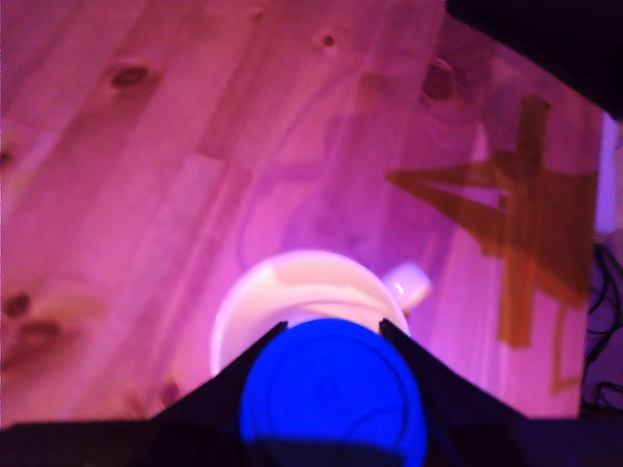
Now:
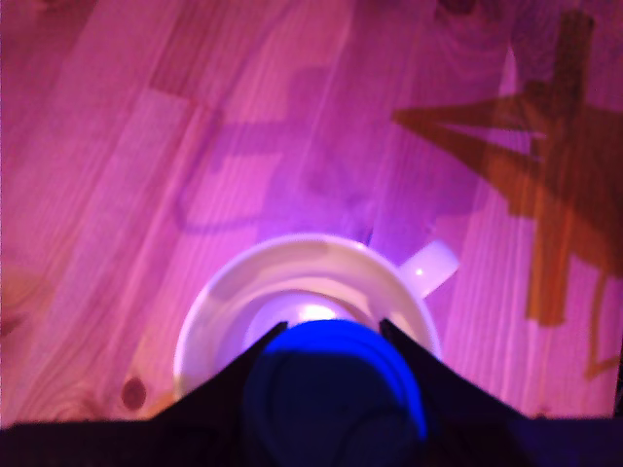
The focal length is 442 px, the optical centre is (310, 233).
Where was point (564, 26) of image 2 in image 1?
[525, 108]
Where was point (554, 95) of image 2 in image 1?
[517, 162]
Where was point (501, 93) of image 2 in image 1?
[474, 160]
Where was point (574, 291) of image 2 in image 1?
[539, 319]
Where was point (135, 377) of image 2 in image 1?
[171, 380]
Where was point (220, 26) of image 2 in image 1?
[251, 108]
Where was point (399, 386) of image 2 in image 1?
on the gripper
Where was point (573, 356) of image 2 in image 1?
[539, 374]
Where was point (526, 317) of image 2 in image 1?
[497, 341]
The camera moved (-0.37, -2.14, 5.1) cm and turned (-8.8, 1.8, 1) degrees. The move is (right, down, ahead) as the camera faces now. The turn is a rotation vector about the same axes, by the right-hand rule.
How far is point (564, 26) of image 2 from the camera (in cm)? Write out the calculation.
Match in image 1: (525, 108)
Lens distortion: small
Without the rotation = (525, 108) rotated by (8.8, -1.8, -1) degrees = (517, 29)
Shift in x = 517 − 564 = -47 px
Pixels from centre = 517 − 310 = 207 px
Depth = (focal length × move right − pixels from centre × move ahead) / shift = (442 × (-0.37) − 207 × 5.1) / (-47) = (-163.54 − 1055.7) / (-47) = -1219.24 / (-47) = 25.9 cm
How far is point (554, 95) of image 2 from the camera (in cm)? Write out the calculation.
Match in image 1: (517, 162)
Lens distortion: small
Without the rotation = (517, 162) rotated by (8.8, -1.8, -1) degrees = (506, 88)
Shift in x = 506 − 554 = -48 px
Pixels from centre = 506 − 310 = 196 px
Depth = (focal length × move right − pixels from centre × move ahead) / shift = (442 × (-0.37) − 196 × 5.1) / (-48) = (-163.54 − 999.6) / (-48) = -1163.14 / (-48) = 24.2 cm
